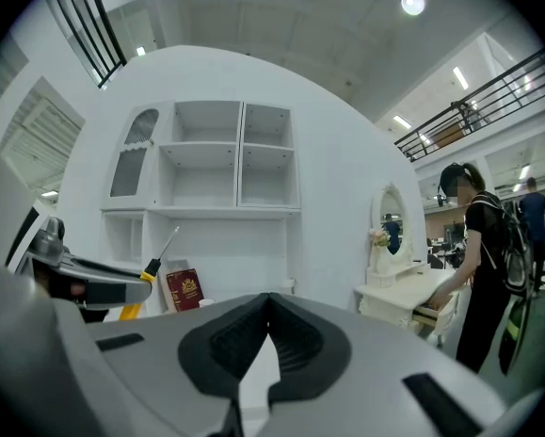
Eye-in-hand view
- Which has the larger distance to the camera, the screwdriver or the spot at pixel x=351, y=294? Reply in plain English.
- Of the screwdriver and the spot at pixel x=351, y=294, the one farther from the camera is the spot at pixel x=351, y=294.
- how far between the spot at pixel x=226, y=283 and the spot at pixel x=308, y=116
I need it in centimetres. Reply in plain English.
- The Euclidean distance from the spot at pixel x=226, y=283 to the spot at pixel x=308, y=116 measures 141.6 centimetres.
